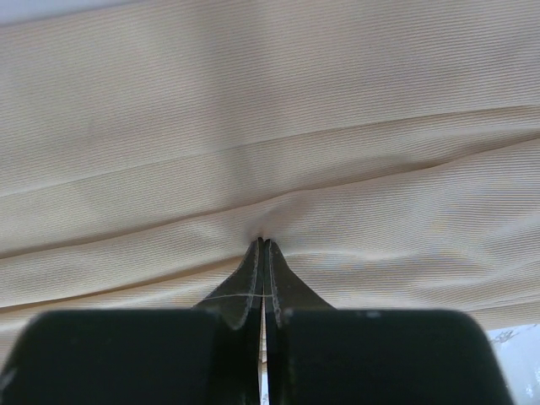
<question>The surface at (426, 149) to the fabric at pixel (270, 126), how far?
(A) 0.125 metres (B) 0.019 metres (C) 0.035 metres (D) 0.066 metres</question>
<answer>D</answer>
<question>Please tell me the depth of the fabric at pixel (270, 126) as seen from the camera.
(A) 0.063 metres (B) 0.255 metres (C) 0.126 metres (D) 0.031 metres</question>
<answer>C</answer>
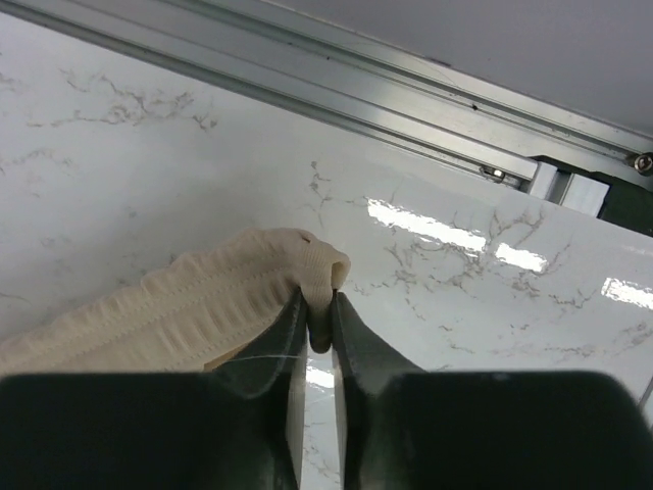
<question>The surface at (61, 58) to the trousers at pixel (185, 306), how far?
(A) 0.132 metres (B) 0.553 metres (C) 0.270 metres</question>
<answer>A</answer>
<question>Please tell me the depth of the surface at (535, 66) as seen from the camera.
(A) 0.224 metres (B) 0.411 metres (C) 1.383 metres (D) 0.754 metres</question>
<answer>A</answer>
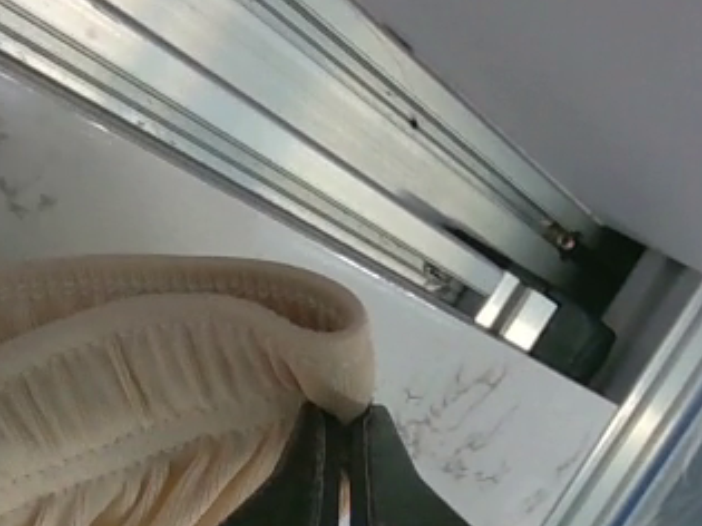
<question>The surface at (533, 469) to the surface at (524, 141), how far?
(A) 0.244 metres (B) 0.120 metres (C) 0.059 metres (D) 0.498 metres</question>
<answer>B</answer>
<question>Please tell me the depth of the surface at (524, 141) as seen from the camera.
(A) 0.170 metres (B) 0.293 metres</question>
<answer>B</answer>
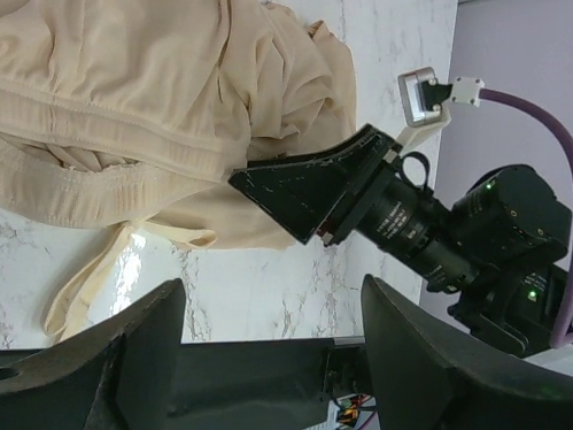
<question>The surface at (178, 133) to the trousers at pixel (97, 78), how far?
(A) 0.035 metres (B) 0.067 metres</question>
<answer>B</answer>
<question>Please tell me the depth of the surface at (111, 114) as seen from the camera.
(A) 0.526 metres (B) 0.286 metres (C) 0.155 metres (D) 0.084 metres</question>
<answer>B</answer>
